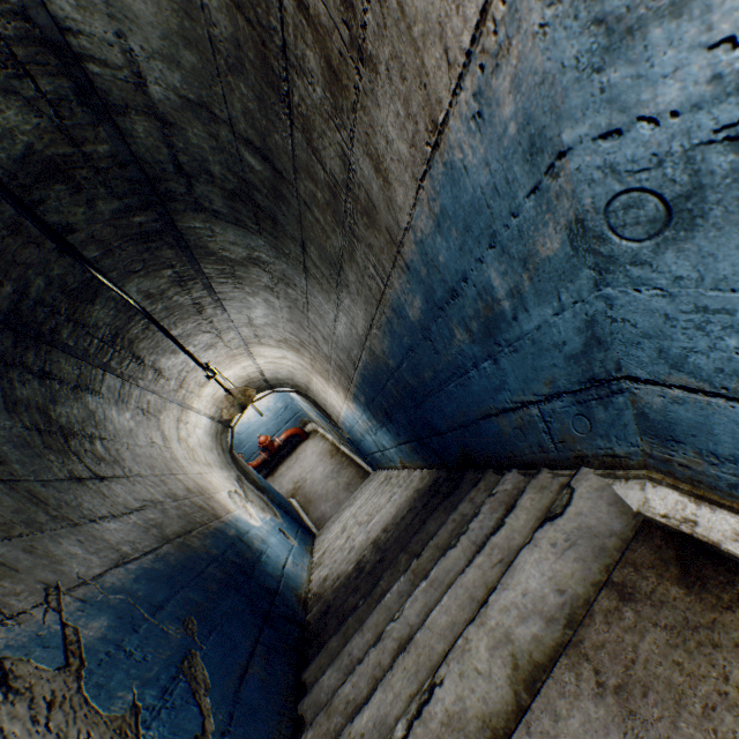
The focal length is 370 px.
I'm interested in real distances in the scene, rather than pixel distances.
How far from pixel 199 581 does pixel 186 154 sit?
2.27 m

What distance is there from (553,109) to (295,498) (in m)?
8.67

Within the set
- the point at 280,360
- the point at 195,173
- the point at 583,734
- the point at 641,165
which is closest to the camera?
the point at 641,165

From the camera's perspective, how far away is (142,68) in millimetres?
1246

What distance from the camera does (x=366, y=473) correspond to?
25.4 feet

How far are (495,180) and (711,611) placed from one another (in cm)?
134

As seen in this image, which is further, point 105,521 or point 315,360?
point 315,360

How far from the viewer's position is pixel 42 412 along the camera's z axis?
1.92 meters

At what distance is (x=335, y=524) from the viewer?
6.16 m

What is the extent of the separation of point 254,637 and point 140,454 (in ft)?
5.20

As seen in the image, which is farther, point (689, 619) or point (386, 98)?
point (689, 619)

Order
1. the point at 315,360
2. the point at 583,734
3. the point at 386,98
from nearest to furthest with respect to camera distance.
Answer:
the point at 386,98 < the point at 583,734 < the point at 315,360

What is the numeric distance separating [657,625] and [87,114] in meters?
2.53

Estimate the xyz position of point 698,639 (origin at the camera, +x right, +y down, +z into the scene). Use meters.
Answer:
(0.92, 0.75, 1.03)

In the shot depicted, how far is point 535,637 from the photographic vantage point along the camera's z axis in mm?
1209

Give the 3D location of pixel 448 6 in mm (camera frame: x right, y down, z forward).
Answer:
(151, -692, 704)

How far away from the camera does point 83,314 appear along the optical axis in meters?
2.05

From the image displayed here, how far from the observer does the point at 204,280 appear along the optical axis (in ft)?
8.23

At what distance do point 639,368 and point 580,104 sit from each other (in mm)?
667

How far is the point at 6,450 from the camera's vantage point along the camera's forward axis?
1620 millimetres

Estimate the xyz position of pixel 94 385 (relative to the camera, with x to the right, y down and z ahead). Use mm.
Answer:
(-1745, 99, 2342)

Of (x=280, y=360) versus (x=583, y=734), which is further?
(x=280, y=360)

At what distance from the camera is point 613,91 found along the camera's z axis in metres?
0.62
